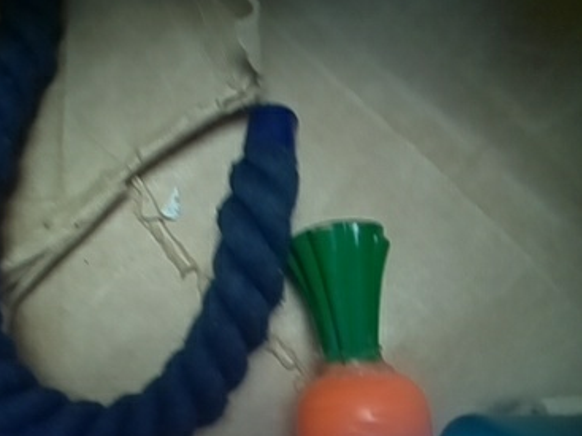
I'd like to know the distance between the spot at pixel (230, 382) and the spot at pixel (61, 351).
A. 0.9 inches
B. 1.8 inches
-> B. 1.8 inches
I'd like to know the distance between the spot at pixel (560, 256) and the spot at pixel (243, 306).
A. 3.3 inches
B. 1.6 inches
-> A. 3.3 inches
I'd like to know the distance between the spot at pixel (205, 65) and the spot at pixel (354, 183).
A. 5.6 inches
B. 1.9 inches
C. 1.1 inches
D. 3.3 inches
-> B. 1.9 inches
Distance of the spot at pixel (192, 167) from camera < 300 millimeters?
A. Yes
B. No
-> A. Yes
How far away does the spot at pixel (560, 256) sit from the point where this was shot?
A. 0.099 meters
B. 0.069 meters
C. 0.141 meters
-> C. 0.141 meters
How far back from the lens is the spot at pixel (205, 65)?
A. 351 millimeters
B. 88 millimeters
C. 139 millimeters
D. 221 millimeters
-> C. 139 millimeters
